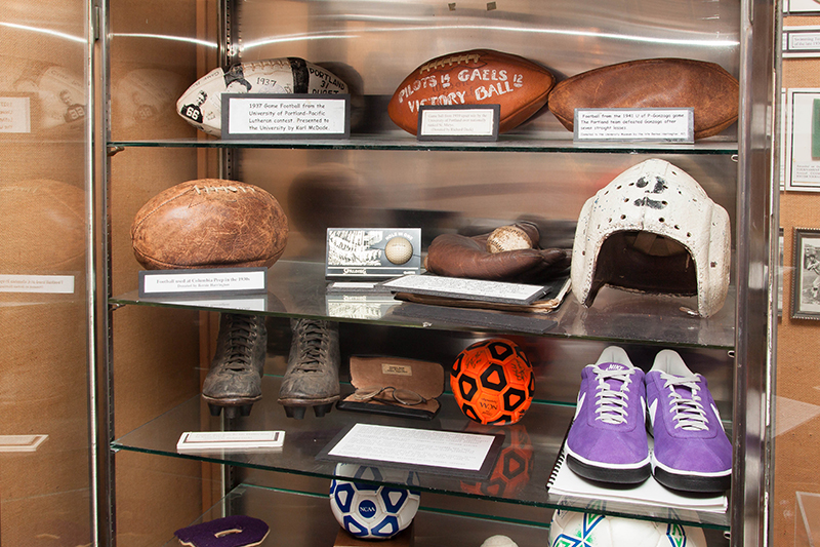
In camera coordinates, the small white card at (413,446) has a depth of 151 cm.
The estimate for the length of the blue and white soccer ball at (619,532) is 21 cm.
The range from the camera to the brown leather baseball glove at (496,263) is 146 cm.
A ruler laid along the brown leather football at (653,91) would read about 26 cm.
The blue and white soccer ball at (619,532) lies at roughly 137 cm from the camera.
